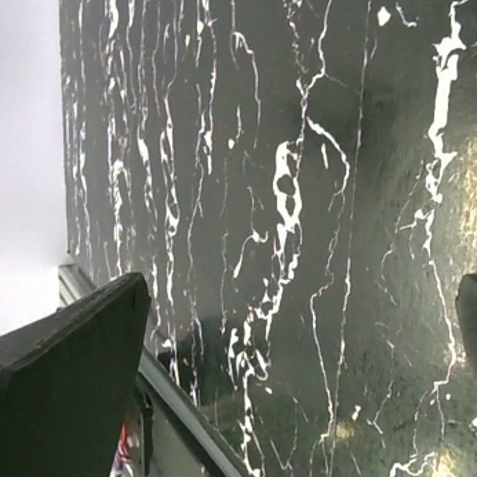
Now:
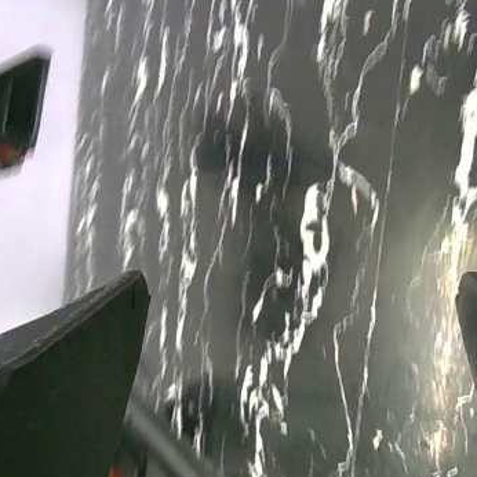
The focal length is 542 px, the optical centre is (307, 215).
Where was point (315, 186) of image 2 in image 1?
[284, 144]
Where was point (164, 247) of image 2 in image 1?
[149, 198]
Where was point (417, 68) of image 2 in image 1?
[385, 7]
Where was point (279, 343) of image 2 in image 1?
[259, 309]
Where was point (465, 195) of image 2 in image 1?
[439, 160]
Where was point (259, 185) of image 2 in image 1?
[231, 138]
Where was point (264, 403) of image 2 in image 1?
[249, 366]
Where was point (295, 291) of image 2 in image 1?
[272, 256]
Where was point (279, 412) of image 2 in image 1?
[264, 377]
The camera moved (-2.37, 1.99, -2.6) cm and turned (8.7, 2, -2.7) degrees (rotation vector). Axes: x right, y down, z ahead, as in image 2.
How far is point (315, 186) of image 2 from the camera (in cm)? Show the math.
Same point in image 1: (284, 144)
Lens distortion: small
With the camera's turn undone = (284, 144) rotated by (-8.7, -2, 2.7) degrees = (267, 225)
Shift in x = 267 - 315 = -48 px
Pixels from centre = 267 - 307 = -40 px
Depth = (focal length × move right - pixels from centre × move ahead) / shift = (542 × (-2.37) - (-40) × (-2.6)) / (-48) = (-1284.54 - 104) / (-48) = -1388.54 / (-48) = 28.9 cm
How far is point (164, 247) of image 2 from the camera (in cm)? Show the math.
Same point in image 1: (149, 198)
Lens distortion: small
With the camera's turn undone = (149, 198) rotated by (-8.7, -2, 2.7) degrees = (126, 273)
Shift in x = 126 - 164 = -38 px
Pixels from centre = 126 - 307 = -181 px
Depth = (focal length × move right - pixels from centre × move ahead) / shift = (542 × (-2.37) - (-181) × (-2.6)) / (-38) = (-1284.54 - 470.6) / (-38) = -1755.14 / (-38) = 46.2 cm
